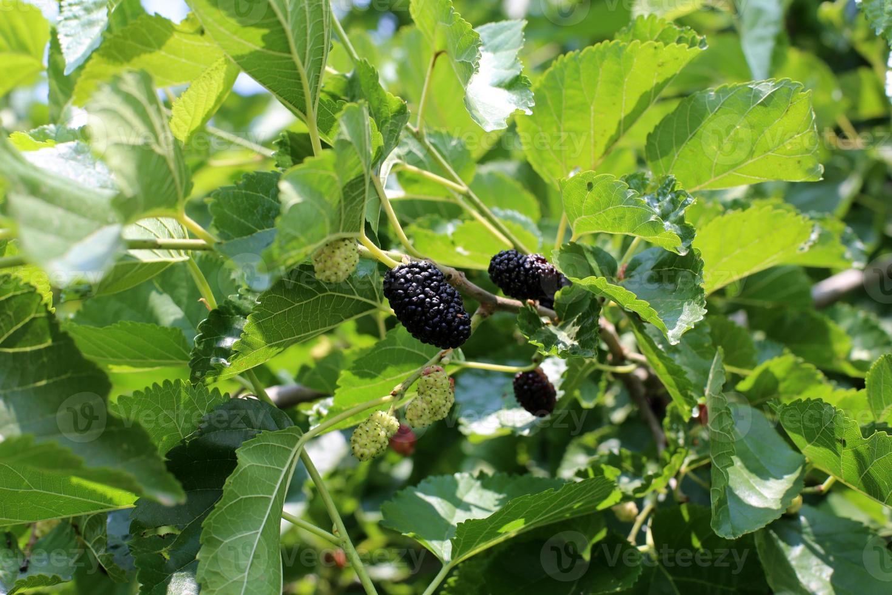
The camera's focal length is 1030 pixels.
> For the spot at pixel 415,275 and the green leaf at 596,94, which is farther from the camera? Use a full sentence.
Ranking the spot at pixel 415,275 and the green leaf at 596,94 by depth, the farther comes out as the green leaf at 596,94.
> which is deeper the unripe green mulberry at 431,398 or the spot at pixel 733,246
Use a full sentence.
Of the unripe green mulberry at 431,398 and the spot at pixel 733,246, the camera is farther from the spot at pixel 733,246.
> which of the spot at pixel 443,83 and the spot at pixel 802,143 does the camera see from farther away
Use a full sentence.
In this photo, of the spot at pixel 443,83 and the spot at pixel 802,143, the more distant one is the spot at pixel 443,83.
> How far is the mulberry fruit cluster at 427,304 located from the green leaf at 596,94? Use a full sentence.
The distance separating the mulberry fruit cluster at 427,304 and the green leaf at 596,94 is roughly 8.9 centimetres.
> Could you estimate how far the mulberry fruit cluster at 427,304 is from the camera? Use a full sentence.
The z-distance from the camera to the mulberry fruit cluster at 427,304 is 24.4 centimetres.
